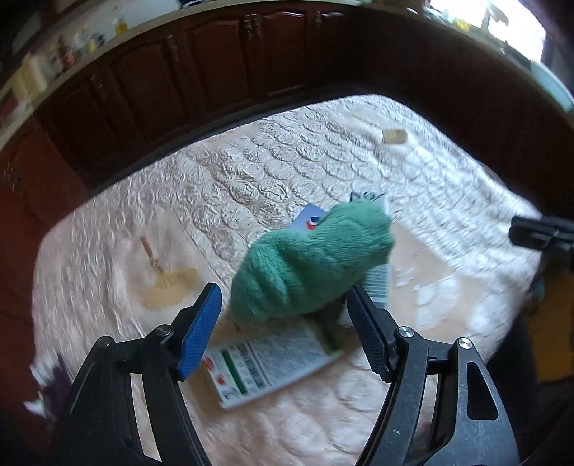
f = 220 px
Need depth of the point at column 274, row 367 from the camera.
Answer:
About 0.141 m.
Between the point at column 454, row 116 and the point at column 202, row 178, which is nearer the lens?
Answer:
The point at column 202, row 178 is closest.
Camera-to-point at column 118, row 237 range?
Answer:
The point at column 118, row 237 sits about 0.233 m away.
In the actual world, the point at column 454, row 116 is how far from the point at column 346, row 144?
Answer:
Roughly 1.210 m.
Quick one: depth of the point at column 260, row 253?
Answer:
It's about 0.140 m away.
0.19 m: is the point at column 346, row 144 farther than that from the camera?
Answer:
Yes.
